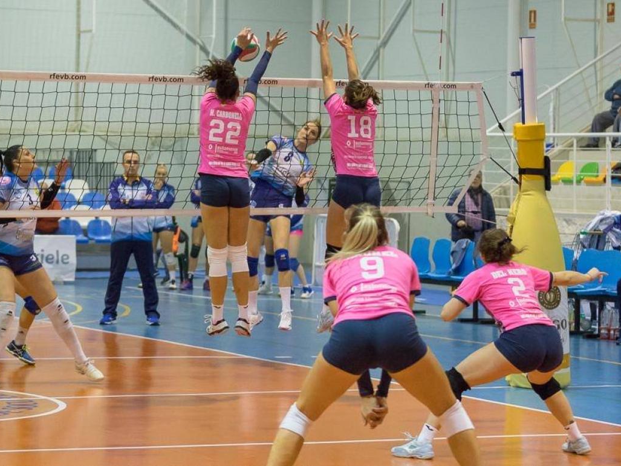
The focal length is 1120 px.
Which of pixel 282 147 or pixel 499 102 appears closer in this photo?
pixel 282 147

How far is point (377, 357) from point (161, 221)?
12.3m

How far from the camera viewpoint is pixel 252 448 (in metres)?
7.51

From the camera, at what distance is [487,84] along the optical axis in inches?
856

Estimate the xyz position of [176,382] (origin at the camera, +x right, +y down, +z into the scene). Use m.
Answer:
(-1.21, 1.35, 10.14)

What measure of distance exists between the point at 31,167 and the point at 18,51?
13.2 meters

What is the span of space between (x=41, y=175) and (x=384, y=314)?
1702 cm

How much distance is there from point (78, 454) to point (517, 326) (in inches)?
116

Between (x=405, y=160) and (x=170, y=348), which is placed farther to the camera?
(x=405, y=160)

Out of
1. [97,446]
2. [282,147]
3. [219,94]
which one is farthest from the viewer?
[282,147]

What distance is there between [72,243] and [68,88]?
3.83m

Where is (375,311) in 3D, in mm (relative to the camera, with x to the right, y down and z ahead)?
(331, 401, 5755)

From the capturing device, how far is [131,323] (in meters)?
14.4

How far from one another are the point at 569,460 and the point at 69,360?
5722mm

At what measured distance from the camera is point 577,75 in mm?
20551

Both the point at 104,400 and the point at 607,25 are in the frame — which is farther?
the point at 607,25

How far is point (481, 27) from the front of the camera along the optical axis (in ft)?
71.9

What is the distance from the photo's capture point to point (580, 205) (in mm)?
18299

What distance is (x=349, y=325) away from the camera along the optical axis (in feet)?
18.8

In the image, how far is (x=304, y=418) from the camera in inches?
227

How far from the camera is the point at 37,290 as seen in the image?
962cm

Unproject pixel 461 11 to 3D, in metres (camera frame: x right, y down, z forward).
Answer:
(2.99, -4.39, 22.26)

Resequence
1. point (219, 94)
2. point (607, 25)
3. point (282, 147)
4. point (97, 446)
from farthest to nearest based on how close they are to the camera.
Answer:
point (607, 25), point (282, 147), point (219, 94), point (97, 446)
